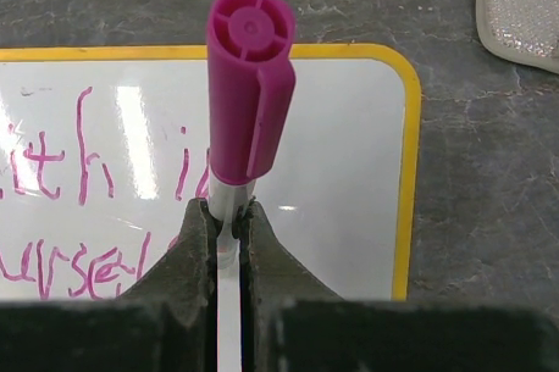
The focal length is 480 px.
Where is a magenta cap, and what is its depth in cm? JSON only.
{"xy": [252, 26], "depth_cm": 6.5}
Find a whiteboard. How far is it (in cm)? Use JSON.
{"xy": [15, 179], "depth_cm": 22.6}
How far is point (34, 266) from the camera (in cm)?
23.5
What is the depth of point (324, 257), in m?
0.199
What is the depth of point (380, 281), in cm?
19.7
